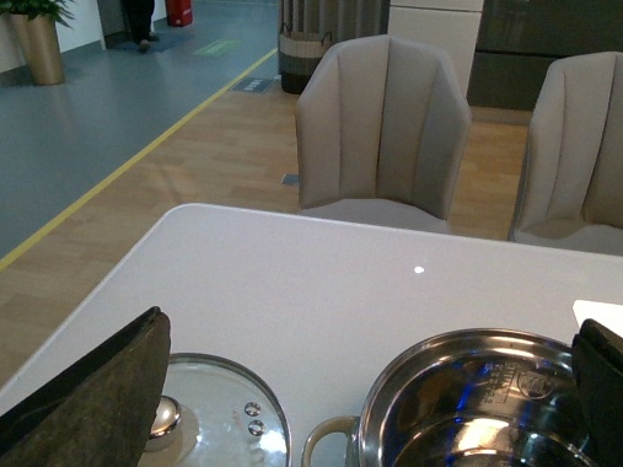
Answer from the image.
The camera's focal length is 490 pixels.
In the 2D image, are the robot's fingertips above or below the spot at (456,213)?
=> In the 2D image, the robot's fingertips are below the spot at (456,213).
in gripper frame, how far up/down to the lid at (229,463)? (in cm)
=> The TCP, moving up or down in the tool frame to center on the lid at (229,463), needs to go 34.9 centimetres down.
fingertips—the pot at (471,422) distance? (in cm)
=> I'd put it at 35.5 centimetres.
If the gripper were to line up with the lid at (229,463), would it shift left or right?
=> It's left for the lid at (229,463).
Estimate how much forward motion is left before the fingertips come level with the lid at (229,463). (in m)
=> 0.205 metres ahead.
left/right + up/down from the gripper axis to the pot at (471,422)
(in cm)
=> Move the gripper 11.3 centimetres to the right and 27.5 centimetres down.
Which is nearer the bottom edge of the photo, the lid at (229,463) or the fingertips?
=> The lid at (229,463) is closer to the bottom edge than the fingertips.
